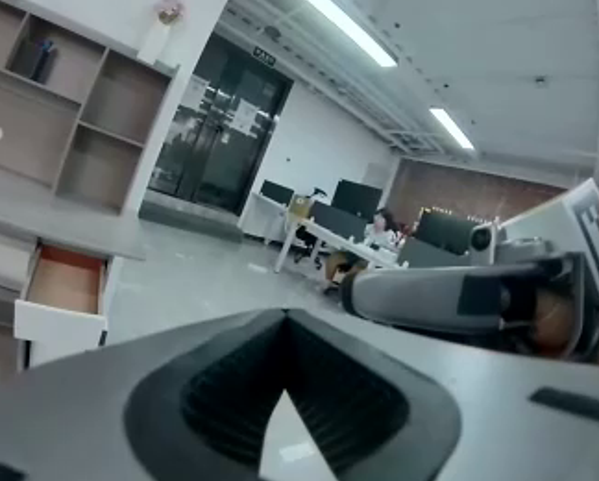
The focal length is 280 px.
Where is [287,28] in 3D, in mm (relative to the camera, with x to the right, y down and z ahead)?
(-93, -1967, 2134)

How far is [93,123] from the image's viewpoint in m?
0.686

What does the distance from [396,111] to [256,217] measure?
2.343m

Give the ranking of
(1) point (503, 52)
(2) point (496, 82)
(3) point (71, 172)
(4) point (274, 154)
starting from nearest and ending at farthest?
(3) point (71, 172)
(1) point (503, 52)
(2) point (496, 82)
(4) point (274, 154)

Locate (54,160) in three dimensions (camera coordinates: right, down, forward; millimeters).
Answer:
(-757, -213, 661)

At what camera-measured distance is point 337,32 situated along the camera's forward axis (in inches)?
83.21

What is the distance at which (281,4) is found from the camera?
75.19 inches

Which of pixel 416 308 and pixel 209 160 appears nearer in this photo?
pixel 416 308

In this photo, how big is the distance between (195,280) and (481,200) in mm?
4016

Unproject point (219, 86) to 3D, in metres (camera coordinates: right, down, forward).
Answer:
(-0.969, -1.831, 2.920)

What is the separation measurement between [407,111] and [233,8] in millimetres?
2536

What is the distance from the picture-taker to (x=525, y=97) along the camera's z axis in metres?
2.017

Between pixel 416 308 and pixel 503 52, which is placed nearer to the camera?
pixel 416 308

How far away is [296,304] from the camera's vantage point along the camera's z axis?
2366 millimetres

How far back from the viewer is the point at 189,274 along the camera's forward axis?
2077 mm

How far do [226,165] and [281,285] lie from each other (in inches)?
67.14

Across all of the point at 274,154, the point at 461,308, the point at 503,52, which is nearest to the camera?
the point at 461,308

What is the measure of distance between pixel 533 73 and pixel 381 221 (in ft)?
6.120

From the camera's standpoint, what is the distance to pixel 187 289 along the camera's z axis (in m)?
1.854

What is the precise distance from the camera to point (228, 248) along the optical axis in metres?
3.103

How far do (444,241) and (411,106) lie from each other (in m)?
2.254

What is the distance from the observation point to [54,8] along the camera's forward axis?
481 mm

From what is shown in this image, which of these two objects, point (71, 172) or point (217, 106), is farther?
point (217, 106)
